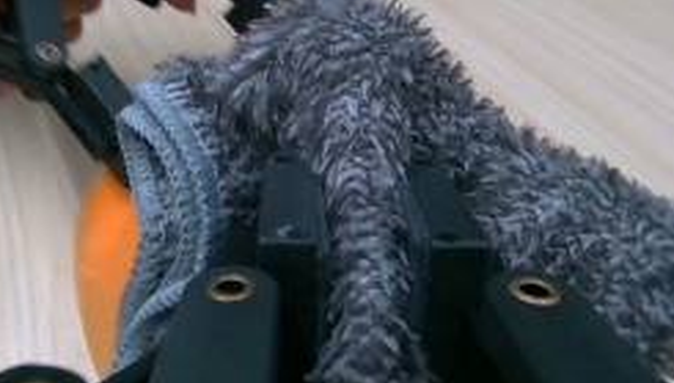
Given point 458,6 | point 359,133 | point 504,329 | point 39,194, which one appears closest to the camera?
point 504,329

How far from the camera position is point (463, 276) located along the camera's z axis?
78 mm

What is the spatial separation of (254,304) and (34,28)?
124mm

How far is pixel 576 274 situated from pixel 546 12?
291mm

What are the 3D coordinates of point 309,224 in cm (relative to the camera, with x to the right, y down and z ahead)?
(-0.4, 0.4, 7.9)

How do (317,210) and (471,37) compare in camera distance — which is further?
(471,37)

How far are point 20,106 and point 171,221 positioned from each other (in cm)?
21.9

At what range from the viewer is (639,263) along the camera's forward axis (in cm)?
10.0

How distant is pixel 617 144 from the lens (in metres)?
0.272

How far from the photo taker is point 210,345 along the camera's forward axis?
0.204 feet

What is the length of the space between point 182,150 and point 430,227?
0.045 m

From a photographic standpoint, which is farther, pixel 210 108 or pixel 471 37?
pixel 471 37

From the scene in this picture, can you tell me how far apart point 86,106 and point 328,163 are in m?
0.092

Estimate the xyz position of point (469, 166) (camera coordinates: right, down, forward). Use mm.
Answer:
(25, -5, 117)

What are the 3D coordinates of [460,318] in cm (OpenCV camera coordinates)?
(1.6, 1.6, 7.9)

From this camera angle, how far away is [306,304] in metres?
0.078

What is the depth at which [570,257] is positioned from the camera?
10.1cm

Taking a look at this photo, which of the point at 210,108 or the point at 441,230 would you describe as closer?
the point at 441,230

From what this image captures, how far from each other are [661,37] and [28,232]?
1.099 ft

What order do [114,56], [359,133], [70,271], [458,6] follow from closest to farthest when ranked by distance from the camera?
[359,133]
[70,271]
[114,56]
[458,6]

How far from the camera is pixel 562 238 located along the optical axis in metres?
0.102

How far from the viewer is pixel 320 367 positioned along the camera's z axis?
3.10 inches

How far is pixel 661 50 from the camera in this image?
1.076 ft
